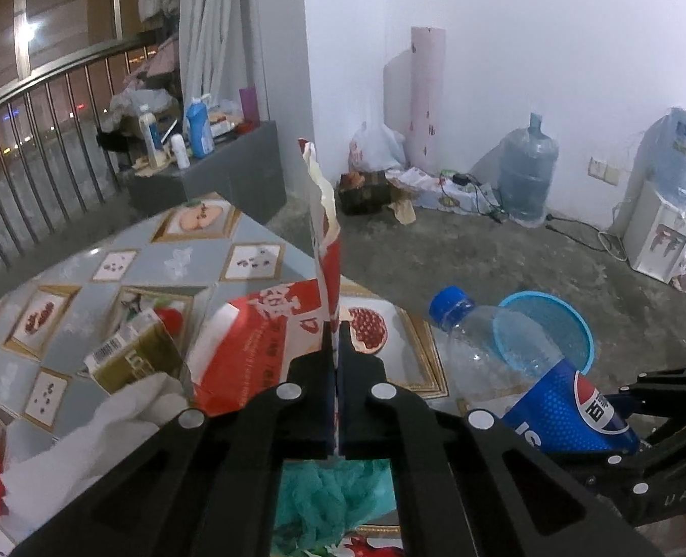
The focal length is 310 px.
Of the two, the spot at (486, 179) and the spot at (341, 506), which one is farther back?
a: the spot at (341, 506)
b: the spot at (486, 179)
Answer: b
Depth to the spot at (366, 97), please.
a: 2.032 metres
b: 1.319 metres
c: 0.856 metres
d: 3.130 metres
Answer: b
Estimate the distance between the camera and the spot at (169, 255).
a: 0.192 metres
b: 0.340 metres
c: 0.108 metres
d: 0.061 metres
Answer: b
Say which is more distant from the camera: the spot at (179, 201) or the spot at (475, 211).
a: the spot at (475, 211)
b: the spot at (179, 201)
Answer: a
